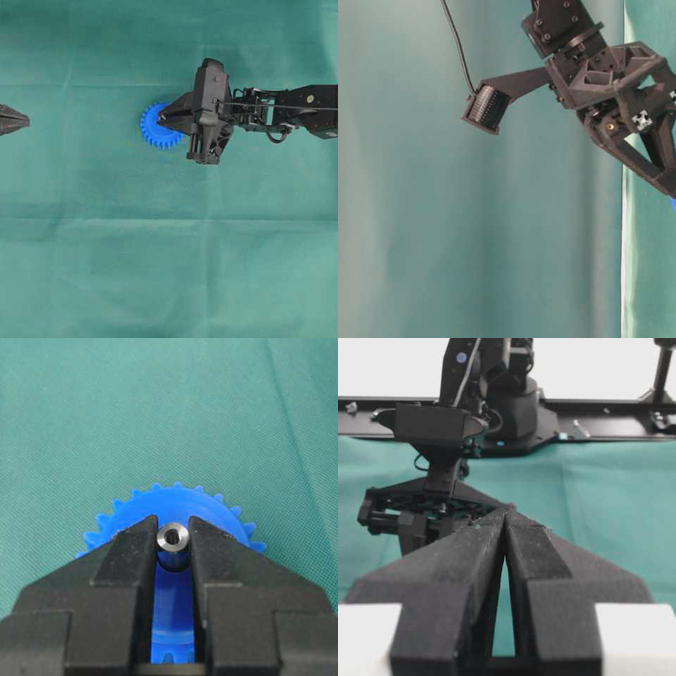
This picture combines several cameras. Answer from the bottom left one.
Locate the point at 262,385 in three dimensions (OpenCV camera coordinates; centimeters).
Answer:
(5.4, -7.0, 26.4)

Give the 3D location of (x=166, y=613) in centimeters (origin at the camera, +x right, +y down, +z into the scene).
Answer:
(-0.1, 3.7, 15.9)

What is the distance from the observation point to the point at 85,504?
0.227m

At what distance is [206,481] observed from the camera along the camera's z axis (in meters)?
0.235

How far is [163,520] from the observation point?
6.95 inches

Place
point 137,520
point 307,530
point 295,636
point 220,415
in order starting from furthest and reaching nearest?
point 220,415, point 307,530, point 137,520, point 295,636

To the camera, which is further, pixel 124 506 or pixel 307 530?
pixel 307 530

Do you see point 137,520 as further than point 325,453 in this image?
No

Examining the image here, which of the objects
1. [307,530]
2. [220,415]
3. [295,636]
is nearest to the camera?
[295,636]

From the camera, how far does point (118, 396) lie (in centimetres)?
25.7

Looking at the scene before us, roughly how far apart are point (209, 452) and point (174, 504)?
7.2 centimetres

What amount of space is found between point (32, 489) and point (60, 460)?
0.021 meters

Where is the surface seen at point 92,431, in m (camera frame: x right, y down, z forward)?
(-0.041, -0.040, 0.246)

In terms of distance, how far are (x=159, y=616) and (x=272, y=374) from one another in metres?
0.171

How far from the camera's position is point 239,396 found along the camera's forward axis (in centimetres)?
26.0

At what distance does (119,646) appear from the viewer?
0.081m

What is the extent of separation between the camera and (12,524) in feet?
0.725

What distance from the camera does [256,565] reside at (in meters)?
0.105

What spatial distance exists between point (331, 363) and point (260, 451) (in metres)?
0.080

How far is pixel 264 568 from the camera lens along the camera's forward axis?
103 millimetres

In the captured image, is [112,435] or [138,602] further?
[112,435]

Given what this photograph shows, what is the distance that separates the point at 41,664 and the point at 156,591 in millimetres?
84

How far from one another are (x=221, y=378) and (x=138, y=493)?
0.104 metres
